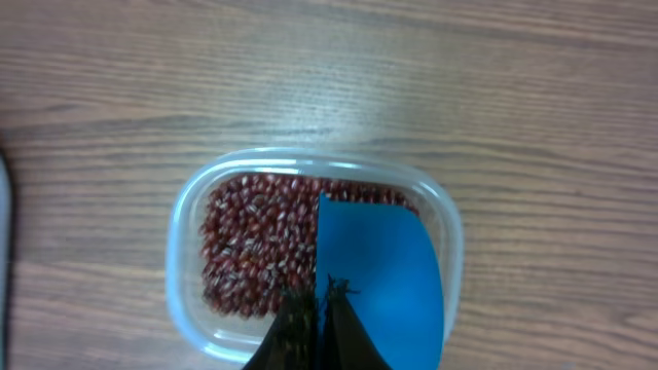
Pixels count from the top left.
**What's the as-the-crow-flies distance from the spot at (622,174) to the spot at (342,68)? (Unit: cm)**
Roughly 22.4 centimetres

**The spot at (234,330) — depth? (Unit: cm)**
Roughly 20.1 centimetres

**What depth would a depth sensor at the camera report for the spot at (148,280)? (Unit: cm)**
Roughly 25.2 centimetres

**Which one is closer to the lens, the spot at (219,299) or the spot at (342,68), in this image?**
The spot at (219,299)

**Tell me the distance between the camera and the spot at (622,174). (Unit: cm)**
Roughly 24.8 centimetres

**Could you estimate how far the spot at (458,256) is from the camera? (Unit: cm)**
Roughly 18.0 centimetres

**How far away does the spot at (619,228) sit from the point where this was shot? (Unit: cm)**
Roughly 25.0 centimetres

